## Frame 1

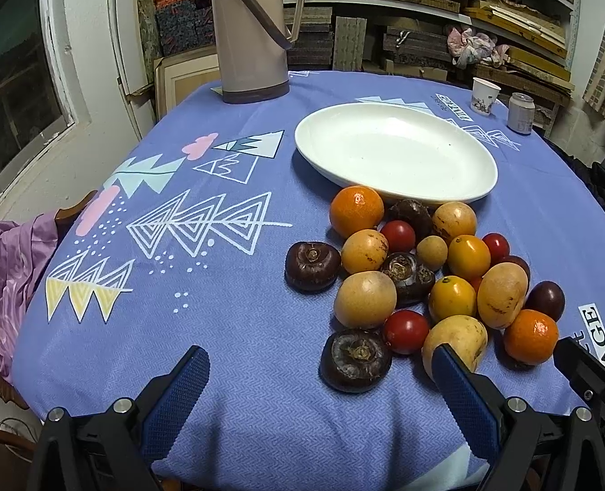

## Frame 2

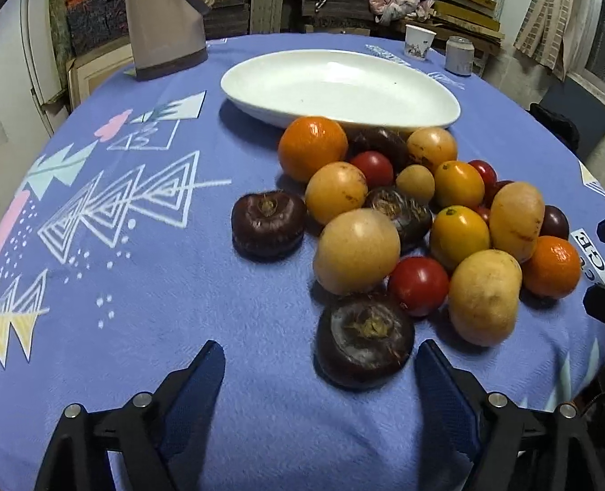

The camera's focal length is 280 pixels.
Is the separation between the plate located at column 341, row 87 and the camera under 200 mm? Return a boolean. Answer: false
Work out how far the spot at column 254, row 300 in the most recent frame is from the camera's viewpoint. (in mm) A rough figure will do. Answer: 135
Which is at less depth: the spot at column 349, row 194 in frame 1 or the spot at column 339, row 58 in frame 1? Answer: spot at column 349, row 194 in frame 1
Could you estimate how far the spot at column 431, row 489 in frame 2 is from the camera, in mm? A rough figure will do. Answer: 73
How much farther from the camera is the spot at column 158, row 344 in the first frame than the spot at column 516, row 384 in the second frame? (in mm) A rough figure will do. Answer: 84
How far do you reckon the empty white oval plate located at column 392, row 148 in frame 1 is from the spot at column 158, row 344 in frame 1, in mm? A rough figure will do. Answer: 356
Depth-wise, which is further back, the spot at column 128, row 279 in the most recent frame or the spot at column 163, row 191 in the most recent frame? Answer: spot at column 163, row 191 in the most recent frame
